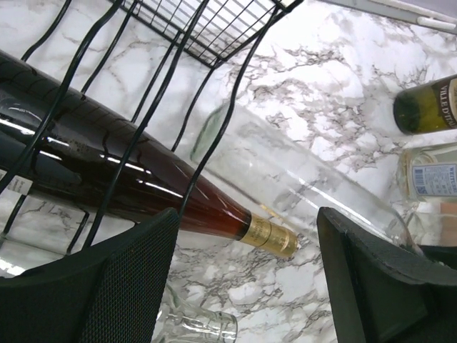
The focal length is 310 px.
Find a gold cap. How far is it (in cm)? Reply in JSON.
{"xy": [268, 236], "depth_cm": 28.7}
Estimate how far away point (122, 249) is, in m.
0.090
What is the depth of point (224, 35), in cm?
32.7
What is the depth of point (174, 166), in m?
0.228
